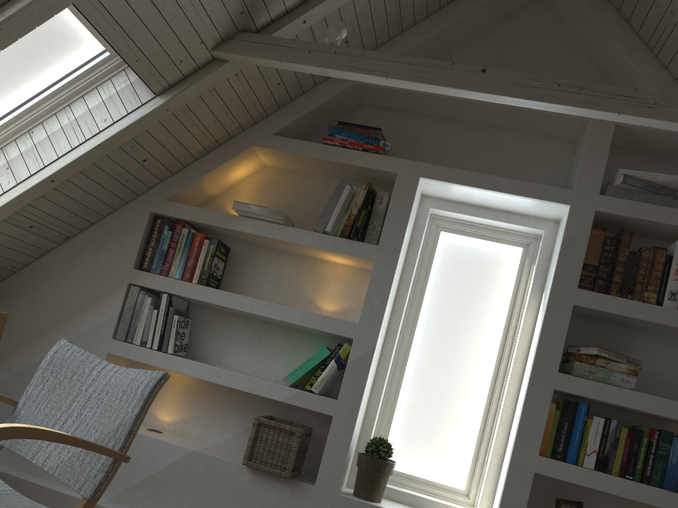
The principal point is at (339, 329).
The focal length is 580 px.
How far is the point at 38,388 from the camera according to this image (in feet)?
5.43

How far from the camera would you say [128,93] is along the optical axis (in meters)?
2.12

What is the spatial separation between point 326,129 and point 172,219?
2.69 feet

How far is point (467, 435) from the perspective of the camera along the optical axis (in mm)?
2578

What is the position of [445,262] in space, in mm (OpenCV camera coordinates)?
(492, -309, 2698)

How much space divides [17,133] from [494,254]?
6.60 ft

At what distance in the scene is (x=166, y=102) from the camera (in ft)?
6.89

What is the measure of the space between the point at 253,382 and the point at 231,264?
623 mm

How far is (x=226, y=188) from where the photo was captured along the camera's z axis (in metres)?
2.76

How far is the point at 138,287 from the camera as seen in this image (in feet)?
8.40

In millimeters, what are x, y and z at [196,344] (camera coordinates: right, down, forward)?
(-658, 68, 2684)

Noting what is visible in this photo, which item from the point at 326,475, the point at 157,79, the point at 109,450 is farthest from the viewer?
the point at 326,475

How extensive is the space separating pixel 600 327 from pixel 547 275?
0.99ft

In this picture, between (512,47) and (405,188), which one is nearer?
(405,188)

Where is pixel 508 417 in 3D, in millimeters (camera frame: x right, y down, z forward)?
(701, 364, 2404)

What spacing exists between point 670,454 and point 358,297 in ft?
4.44

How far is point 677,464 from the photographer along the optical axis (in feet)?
6.95

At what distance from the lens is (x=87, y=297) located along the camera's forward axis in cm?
258

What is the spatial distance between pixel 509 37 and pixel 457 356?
146cm

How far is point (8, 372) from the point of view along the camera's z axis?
260 cm

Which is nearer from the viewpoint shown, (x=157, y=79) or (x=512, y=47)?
(x=157, y=79)

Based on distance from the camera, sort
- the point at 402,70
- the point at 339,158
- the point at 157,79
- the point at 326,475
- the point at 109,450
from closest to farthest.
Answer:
1. the point at 109,450
2. the point at 402,70
3. the point at 157,79
4. the point at 326,475
5. the point at 339,158

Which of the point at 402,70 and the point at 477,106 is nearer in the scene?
the point at 402,70
